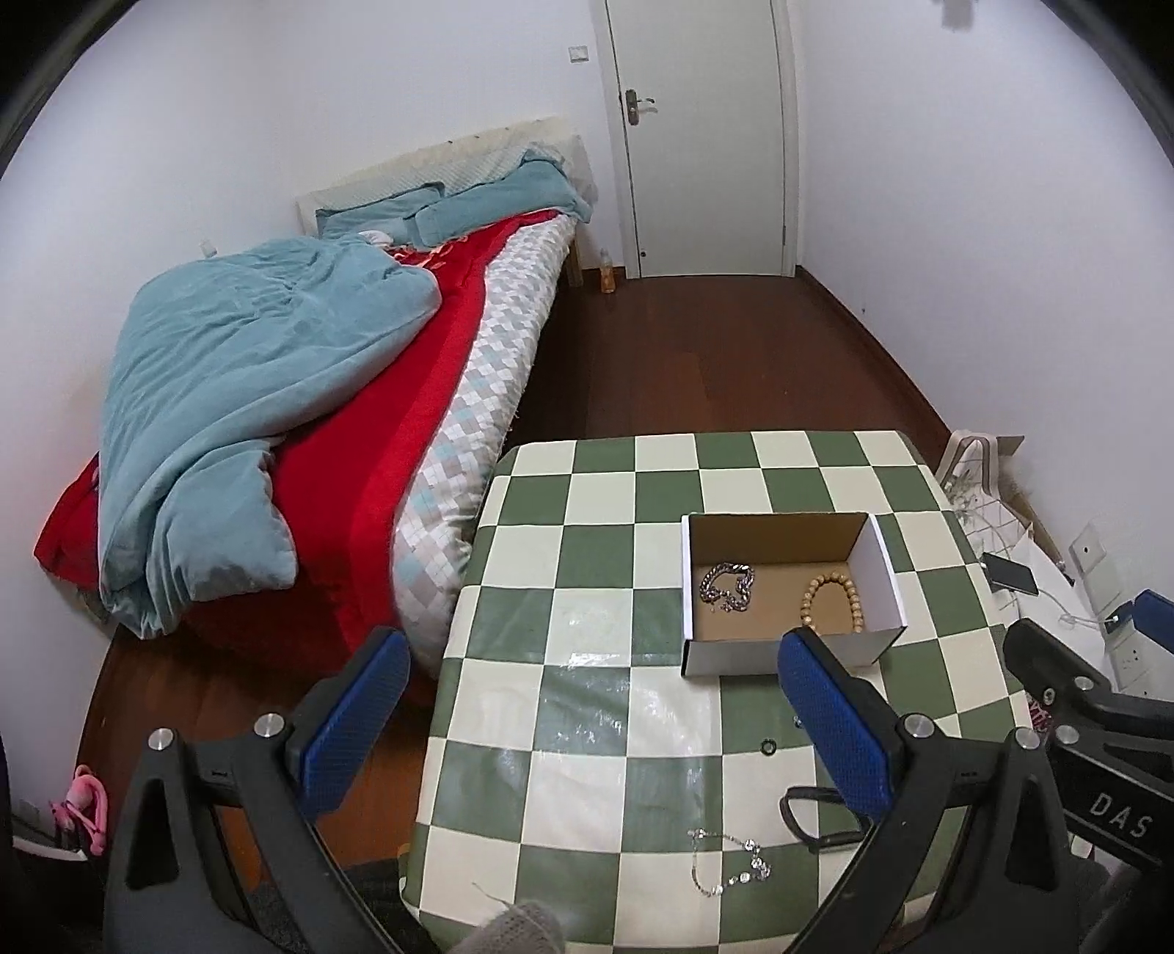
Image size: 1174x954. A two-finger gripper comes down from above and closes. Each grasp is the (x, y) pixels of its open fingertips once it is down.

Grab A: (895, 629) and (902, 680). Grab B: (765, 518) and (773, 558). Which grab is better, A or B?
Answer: B

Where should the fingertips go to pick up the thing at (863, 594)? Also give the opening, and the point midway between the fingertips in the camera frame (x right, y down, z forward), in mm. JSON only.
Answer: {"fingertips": [[818, 636], [825, 672]], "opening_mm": 32, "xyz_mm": [176, 119, 296]}

